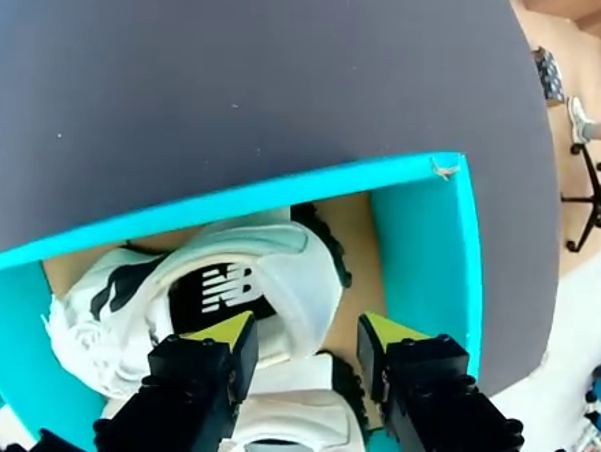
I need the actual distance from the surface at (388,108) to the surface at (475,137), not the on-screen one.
approx 0.090m
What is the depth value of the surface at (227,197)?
Approximately 0.089m.
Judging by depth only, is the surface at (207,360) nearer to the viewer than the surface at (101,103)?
yes
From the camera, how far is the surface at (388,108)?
Depth: 0.216m.
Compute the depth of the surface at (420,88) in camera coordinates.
Estimated at 0.213m.
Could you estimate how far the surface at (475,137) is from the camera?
0.220m.
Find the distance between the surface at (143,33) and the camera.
Depth: 0.198m.
